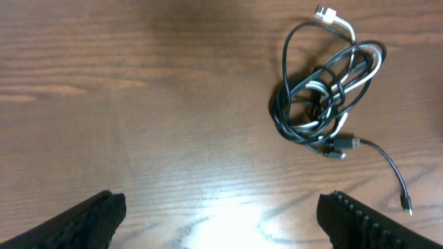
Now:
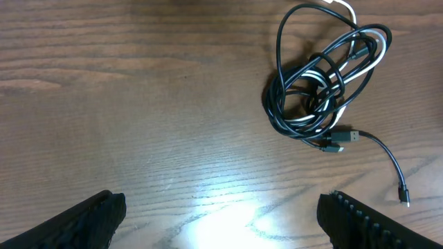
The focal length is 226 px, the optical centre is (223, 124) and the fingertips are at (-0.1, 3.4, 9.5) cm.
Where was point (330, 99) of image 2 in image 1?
[332, 107]
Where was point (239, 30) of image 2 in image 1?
[249, 44]
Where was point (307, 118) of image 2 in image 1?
[311, 125]
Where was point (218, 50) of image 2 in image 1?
[229, 62]
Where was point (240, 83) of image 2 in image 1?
[249, 92]
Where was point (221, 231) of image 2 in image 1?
[229, 232]
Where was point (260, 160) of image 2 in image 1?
[267, 164]
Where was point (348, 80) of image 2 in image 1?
[348, 90]
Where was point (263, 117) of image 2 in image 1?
[269, 124]
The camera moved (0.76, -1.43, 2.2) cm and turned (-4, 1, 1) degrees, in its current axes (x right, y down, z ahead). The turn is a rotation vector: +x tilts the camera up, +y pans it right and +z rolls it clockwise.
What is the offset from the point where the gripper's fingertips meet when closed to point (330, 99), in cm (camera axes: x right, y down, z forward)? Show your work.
Match in image 1: (332, 107)
Lens distortion: small
With the camera's turn undone = (332, 107) rotated by (4, -1, -1) degrees = (328, 89)
Disparity in y = 89 - 99 = -10 px
Pixels from centre = 89 - 124 = -35 px
Depth = (focal length * move down - pixels from centre * move ahead) / disparity = (226 * (-1.43) - (-35) * 2.2) / (-10) = (-323.18 - (-77)) / (-10) = -246.18 / (-10) = 24.6 cm
Right of the camera ≈ 11.8 cm
Down from the camera ≈ -2.8 cm
Offset = (right, down, depth) - fingertips = (11.8, -2.8, 24.6) - (-0.1, 3.4, 9.5) = (11.9, -6.2, 15.1) cm
Between the fingers? no
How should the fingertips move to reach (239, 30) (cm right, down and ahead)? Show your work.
Match in image 1: (249, 44)
Lens distortion: small
With the camera's turn undone = (249, 44) rotated by (4, -1, -1) degrees = (244, 26)
Disparity in x = 244 - 239 = 5 px, too small to triangulate
Estimated depth ≈ 27.4 cm
Right of the camera ≈ 2.0 cm
Down from the camera ≈ -11.6 cm
Offset = (right, down, depth) - fingertips = (2.0, -11.6, 27.4) - (-0.1, 3.4, 9.5) = (2.1, -15.0, 17.9) cm
Between the fingers? no
